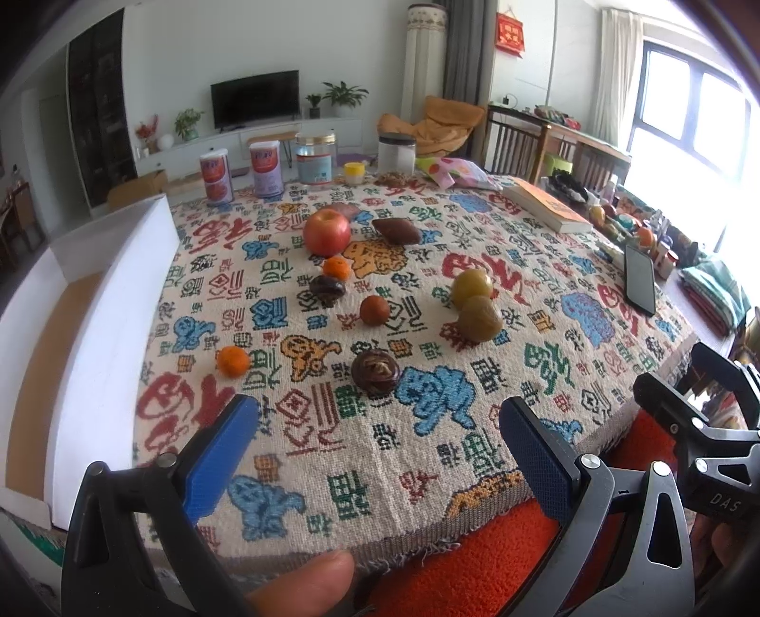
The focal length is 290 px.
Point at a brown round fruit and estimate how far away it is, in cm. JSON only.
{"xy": [374, 310], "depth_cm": 29.2}
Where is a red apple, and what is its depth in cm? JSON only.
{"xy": [327, 231], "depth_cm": 36.6}
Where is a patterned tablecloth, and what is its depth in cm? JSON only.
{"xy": [428, 451], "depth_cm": 21.2}
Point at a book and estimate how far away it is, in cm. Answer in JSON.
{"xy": [546, 204], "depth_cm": 53.1}
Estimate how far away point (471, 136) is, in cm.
217.8
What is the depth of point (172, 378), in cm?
24.3
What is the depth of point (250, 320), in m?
0.308
